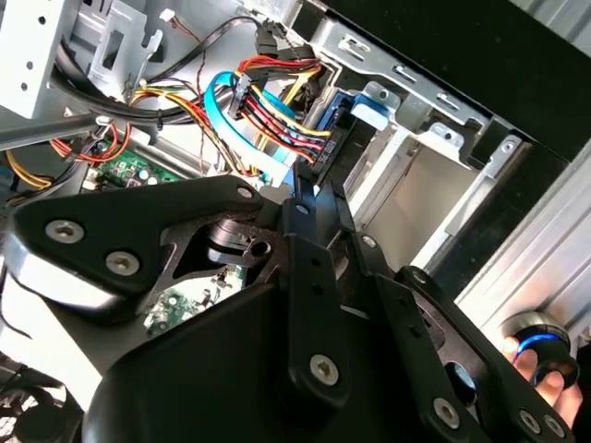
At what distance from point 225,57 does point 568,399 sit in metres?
0.46

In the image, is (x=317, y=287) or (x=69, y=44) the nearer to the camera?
(x=317, y=287)

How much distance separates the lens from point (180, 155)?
33.3 centimetres

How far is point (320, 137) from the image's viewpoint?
171mm

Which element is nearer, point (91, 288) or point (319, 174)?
point (91, 288)

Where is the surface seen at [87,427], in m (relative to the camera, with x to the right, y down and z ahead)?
(-0.030, 0.030, 0.052)

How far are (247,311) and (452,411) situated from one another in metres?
0.04

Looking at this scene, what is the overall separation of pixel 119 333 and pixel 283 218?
5.7 centimetres

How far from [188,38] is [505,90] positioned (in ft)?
0.83

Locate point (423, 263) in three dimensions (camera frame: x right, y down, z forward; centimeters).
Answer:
(6.4, 2.2, 18.0)

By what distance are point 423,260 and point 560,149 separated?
0.07 meters

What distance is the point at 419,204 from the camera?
10.36 inches

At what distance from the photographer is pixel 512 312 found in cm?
38.4

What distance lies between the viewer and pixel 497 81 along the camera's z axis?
0.14 m

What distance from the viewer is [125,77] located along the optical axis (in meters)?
0.26

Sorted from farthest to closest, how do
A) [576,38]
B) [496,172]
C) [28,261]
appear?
[576,38] > [496,172] > [28,261]

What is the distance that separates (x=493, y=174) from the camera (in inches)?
6.44

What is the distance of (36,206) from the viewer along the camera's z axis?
70 mm

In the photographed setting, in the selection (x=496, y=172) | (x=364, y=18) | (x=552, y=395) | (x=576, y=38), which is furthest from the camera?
(x=552, y=395)

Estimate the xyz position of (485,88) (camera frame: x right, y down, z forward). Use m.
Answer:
(0.077, -0.053, 0.145)

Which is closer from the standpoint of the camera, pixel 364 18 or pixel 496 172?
pixel 364 18

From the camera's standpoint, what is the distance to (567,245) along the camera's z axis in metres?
0.35

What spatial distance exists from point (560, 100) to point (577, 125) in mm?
14
